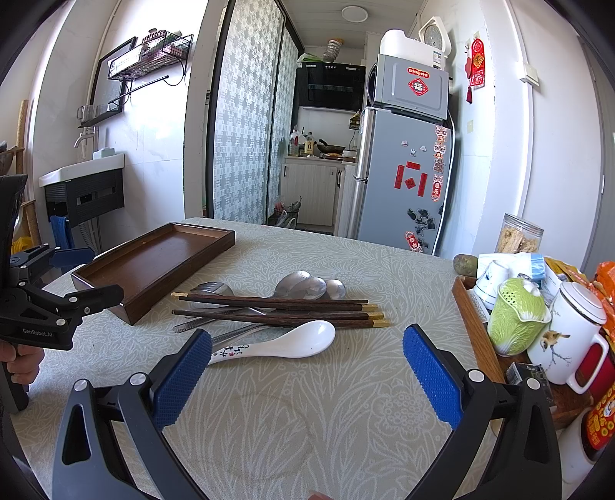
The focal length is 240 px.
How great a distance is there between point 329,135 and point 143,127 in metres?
2.090

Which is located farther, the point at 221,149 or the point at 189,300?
the point at 221,149

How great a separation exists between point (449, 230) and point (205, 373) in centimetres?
102.1

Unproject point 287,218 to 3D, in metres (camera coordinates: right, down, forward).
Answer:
(-0.162, -0.344, 1.951)

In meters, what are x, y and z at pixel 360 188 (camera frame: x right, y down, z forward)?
(0.218, -0.287, 0.905)

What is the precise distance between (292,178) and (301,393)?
2.196m

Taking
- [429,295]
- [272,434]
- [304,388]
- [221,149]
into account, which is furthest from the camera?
[221,149]

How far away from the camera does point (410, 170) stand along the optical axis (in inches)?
32.82

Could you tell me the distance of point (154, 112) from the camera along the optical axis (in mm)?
654

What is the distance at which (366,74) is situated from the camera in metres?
1.771

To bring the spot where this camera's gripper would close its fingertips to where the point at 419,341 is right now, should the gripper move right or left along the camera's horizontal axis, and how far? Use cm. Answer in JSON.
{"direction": "right", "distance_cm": 4.9}

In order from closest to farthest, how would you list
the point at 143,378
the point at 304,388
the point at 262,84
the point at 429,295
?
the point at 143,378
the point at 304,388
the point at 429,295
the point at 262,84

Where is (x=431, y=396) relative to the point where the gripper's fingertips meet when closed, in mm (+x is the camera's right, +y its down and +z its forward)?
(49, 18, -56)

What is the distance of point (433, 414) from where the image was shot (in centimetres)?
14.9

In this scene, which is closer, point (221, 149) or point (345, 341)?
point (345, 341)

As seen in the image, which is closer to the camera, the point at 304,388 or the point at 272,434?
the point at 272,434

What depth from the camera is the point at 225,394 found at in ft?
0.538

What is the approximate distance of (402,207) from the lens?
89.9 centimetres

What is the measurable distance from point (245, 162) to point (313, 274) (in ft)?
4.100

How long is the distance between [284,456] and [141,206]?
1073 millimetres

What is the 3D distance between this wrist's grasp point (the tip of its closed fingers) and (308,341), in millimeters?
96

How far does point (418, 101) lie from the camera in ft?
2.308

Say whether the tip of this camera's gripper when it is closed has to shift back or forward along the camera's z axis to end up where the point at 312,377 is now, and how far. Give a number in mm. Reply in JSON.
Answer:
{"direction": "forward", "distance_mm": 62}

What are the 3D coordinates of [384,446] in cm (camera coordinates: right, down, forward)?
(5.8, 14.0, 12.8)

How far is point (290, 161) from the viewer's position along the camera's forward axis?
6.991 ft

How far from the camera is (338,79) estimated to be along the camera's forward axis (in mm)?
1927

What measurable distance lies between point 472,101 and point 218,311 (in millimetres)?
1092
